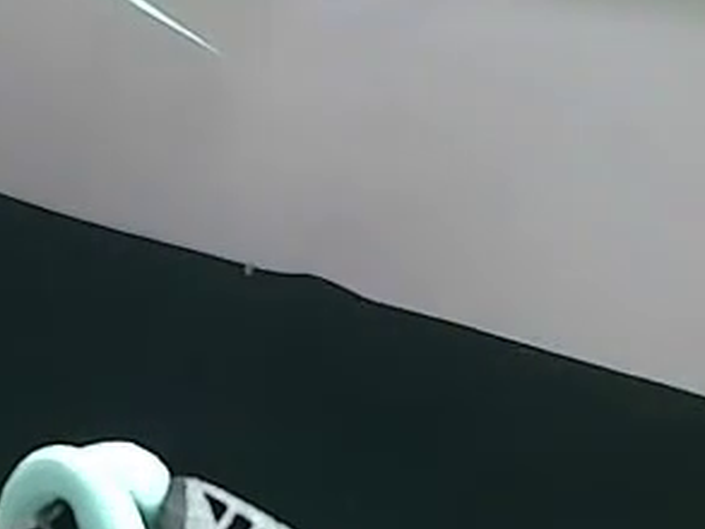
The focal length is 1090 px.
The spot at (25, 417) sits 551 mm from the camera.
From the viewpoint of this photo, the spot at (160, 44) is 532 mm away.
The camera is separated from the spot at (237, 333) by 590 mm.
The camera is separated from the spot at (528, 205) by 513 mm.
